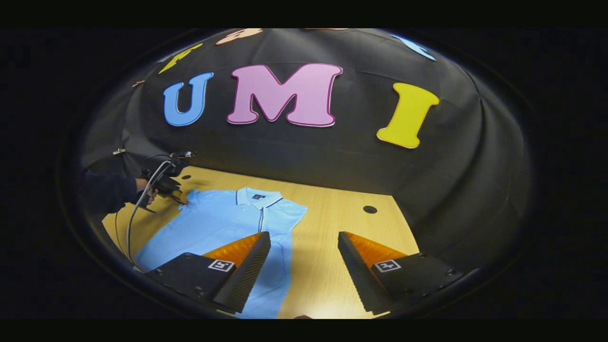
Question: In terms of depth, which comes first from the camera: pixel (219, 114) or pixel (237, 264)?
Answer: pixel (237, 264)

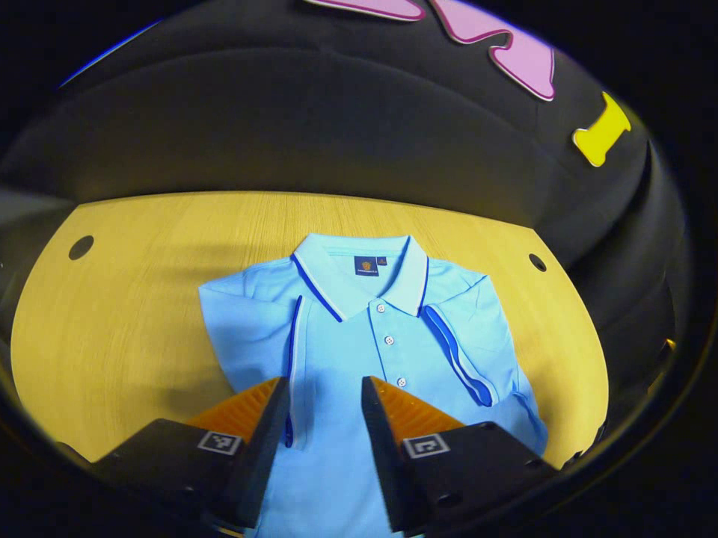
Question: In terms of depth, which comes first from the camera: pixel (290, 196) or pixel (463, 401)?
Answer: pixel (463, 401)

